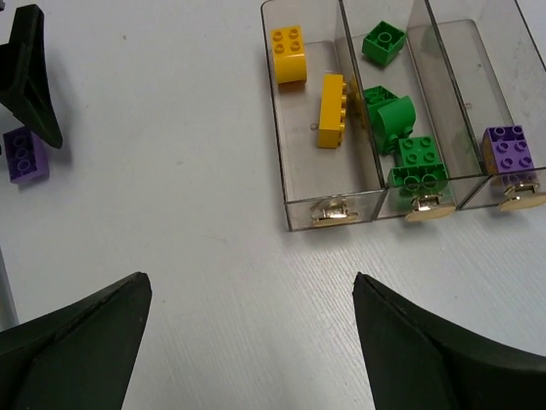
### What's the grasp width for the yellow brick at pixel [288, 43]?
Just about 3.1 cm.

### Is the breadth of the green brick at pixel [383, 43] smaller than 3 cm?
No.

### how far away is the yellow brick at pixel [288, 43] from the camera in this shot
Roughly 38.3 cm.

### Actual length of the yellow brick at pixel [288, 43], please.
My estimate is 5.6 cm.

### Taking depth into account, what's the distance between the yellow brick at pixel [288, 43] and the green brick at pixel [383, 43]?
10.0 cm or so.

